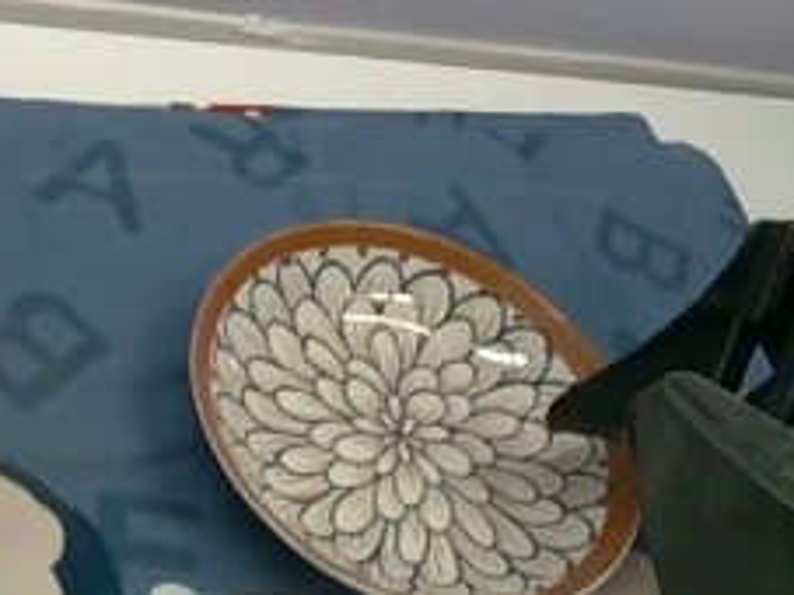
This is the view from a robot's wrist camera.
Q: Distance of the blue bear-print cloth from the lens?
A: Approximately 59.6 centimetres.
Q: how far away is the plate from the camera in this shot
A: Approximately 62.1 centimetres.
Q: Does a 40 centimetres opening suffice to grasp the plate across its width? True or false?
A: True.
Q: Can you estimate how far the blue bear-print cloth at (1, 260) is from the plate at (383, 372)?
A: Approximately 17.6 centimetres.
